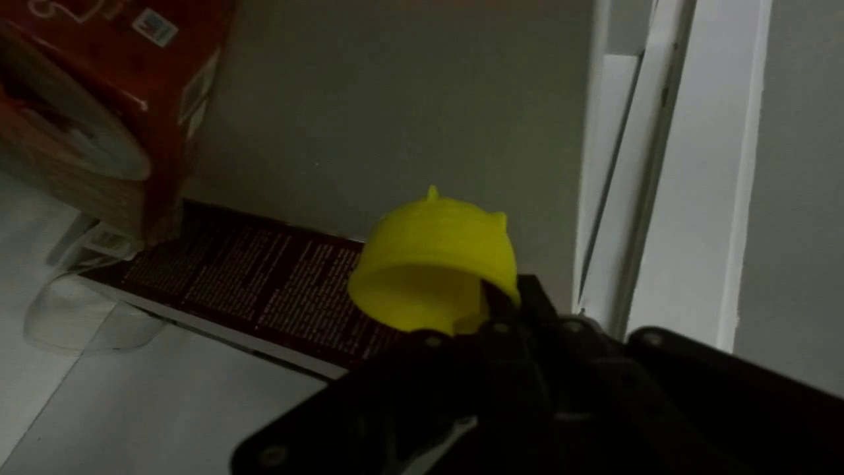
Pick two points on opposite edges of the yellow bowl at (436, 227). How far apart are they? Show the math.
Real span ≈ 5.2 cm
Opposite edges: (368, 240), (520, 298)
Apparent span = √((520 − 368)² + (298 − 240)²) = 163 px
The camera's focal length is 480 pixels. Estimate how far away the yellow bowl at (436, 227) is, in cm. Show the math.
Distance from the camera = focal length × real span ÷ apparent span = 480 × 5.2 ÷ 163 = 15.3 cm
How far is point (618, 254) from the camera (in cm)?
33.2
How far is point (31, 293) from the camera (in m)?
0.373
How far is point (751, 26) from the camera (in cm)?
39.2
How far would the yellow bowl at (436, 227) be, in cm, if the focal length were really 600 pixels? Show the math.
Distance from the camera = focal length × real span ÷ apparent span = 600 × 5.2 ÷ 163 = 19.1 cm
